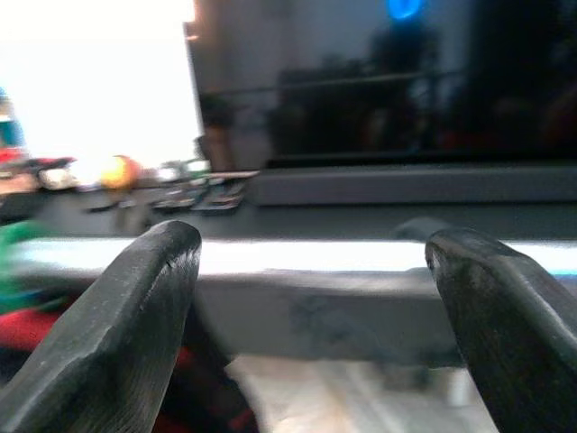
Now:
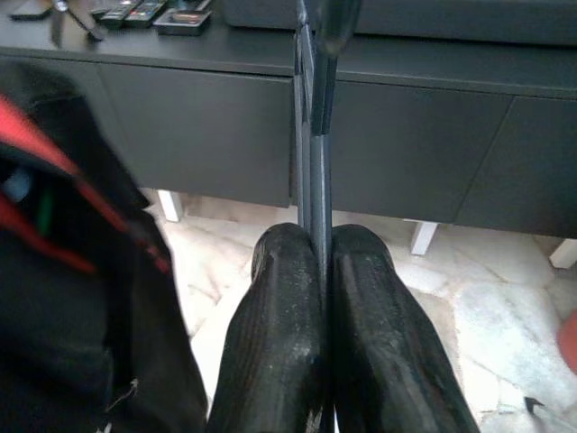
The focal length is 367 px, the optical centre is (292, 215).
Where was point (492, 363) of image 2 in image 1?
out of view
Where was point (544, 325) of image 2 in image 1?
out of view
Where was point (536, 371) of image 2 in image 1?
out of view
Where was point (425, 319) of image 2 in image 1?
on the gripper
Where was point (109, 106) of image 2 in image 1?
hidden
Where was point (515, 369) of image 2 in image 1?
out of view
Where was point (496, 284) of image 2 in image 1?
out of view
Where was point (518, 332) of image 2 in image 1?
out of view
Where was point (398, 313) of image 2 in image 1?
on the gripper
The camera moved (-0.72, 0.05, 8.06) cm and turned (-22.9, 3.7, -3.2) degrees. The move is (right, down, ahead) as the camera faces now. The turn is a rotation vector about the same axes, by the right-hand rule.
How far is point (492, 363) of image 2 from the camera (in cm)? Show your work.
Match in image 1: out of view, so can't triangulate
Depth by eye ≈ 81.6 cm
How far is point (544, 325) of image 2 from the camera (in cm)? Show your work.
Match in image 1: out of view, so can't triangulate
Depth by eye ≈ 87.7 cm
